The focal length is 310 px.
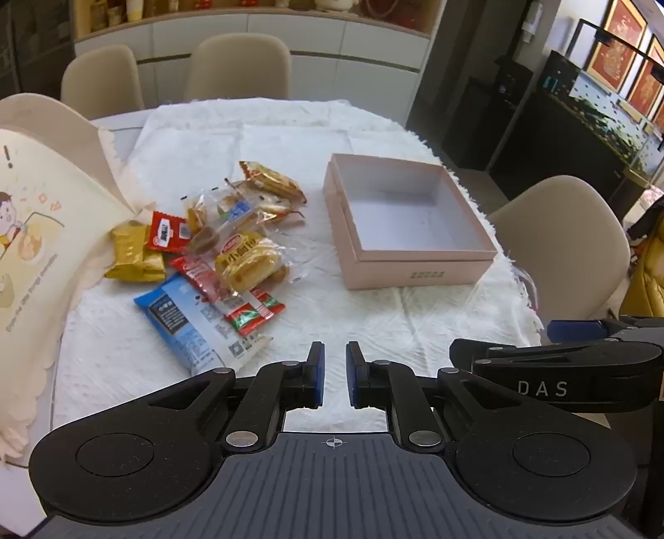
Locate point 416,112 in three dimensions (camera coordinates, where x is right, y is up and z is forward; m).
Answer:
(0.850, 1.604, 2.712)

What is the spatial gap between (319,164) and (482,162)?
223.5cm

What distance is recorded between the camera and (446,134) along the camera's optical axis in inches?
89.99

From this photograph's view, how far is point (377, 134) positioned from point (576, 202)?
54.1 centimetres

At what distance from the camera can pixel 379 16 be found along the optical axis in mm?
1183

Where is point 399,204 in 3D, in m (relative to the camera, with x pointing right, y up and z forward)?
(0.115, 0.116, 0.503)

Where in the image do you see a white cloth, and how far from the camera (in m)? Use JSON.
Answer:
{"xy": [332, 315], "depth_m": 0.359}

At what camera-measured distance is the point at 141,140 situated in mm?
511

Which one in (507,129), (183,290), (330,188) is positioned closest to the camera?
(183,290)

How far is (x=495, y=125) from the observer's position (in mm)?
1927

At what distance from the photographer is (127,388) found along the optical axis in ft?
0.849

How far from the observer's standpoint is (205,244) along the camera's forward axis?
345 millimetres

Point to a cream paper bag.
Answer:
[46,232]

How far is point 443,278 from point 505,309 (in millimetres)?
116

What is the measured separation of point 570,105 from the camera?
1388 mm

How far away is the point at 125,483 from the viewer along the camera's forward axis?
0.127 ft

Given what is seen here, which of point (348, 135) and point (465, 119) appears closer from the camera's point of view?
point (348, 135)

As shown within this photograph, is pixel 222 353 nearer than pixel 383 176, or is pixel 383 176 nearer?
pixel 222 353

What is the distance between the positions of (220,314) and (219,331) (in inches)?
0.89

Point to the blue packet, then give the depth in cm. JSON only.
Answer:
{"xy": [187, 328], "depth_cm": 29.6}
